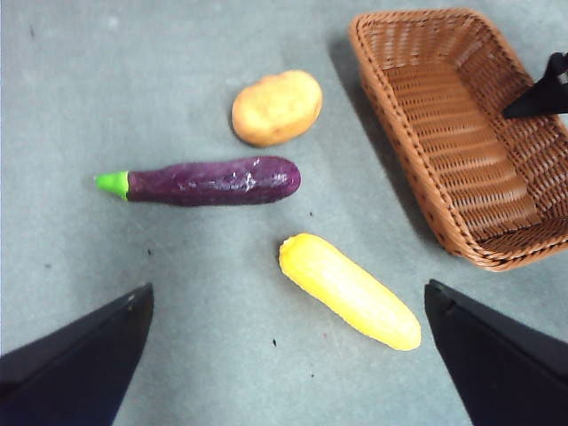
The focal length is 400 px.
To center the potato at pixel (277, 108) on the tool axis, the gripper moves 1.2 cm left and 3.3 cm up.
Counting only the direction the gripper points, the eggplant at pixel (261, 179) is ahead of the jaw tips by 21.7 cm.
From where the picture was taken, the wicker basket at pixel (488, 175) is about 44.7 cm away.
Looking through the camera, the potato at pixel (277, 108) is about 36.2 cm away.
